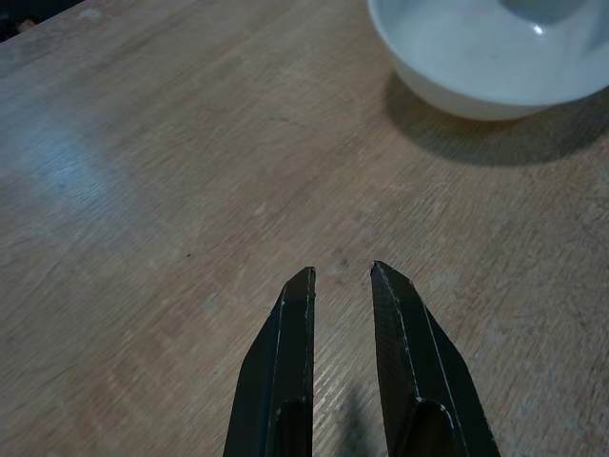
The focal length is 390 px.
The distance of the point at (307,24) from the bowl near (485,57) is about 14.5 centimeters.
Of the two, the point at (127,87) and the bowl near (485,57), the farther is the point at (127,87).
Of the point at (436,293) and the point at (307,24), the one sitting further away is the point at (307,24).
From the viewpoint of this photo, the point at (382,200) is 20.6 centimeters away.
The range from the camera to the point at (534,423) is 14.4 centimeters.
distance from the point at (528,209) to the point at (82,258) is roughly 22.9 centimeters
The point at (127,87) lies at a distance from the point at (534,423) of about 33.1 centimeters.
